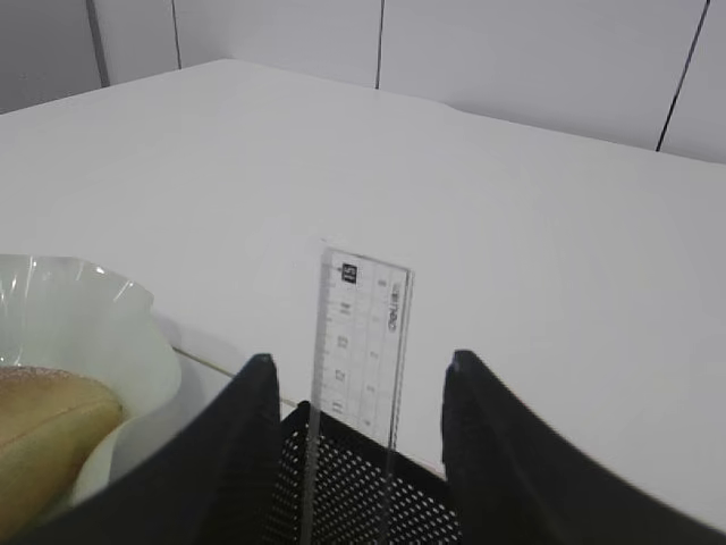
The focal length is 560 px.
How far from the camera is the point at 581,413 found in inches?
12.34

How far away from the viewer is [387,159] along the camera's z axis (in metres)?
0.627

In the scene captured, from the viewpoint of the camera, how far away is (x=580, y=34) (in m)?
0.697

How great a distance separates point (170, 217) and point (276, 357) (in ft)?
0.684

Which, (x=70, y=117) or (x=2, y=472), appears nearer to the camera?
(x=2, y=472)

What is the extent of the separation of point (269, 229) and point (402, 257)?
0.118m

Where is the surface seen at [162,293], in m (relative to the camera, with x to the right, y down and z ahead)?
(-0.141, 0.030, 0.389)

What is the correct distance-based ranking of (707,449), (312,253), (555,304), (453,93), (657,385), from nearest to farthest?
(707,449) < (657,385) < (555,304) < (312,253) < (453,93)

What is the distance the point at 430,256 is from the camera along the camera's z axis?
45.2 cm

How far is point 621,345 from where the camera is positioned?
366 mm

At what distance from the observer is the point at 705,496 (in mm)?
271

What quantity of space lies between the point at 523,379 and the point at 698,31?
523 millimetres

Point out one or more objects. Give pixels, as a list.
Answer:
- ruler [361, 342]

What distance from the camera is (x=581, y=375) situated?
341 millimetres

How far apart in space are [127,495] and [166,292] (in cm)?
33.9

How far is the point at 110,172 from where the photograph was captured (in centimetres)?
56.3

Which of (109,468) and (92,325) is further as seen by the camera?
(92,325)

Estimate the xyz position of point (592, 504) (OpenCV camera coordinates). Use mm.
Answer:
(27, 30, 66)
